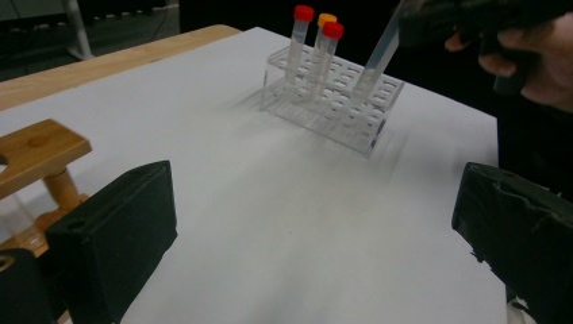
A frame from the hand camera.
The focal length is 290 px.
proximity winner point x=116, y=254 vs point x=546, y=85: point x=116, y=254
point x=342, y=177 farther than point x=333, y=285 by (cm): 9.6
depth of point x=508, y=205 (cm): 6.8
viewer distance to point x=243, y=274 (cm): 21.6
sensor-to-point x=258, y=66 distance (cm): 49.1
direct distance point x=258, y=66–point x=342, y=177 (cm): 27.0
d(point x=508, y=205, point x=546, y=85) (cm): 29.1
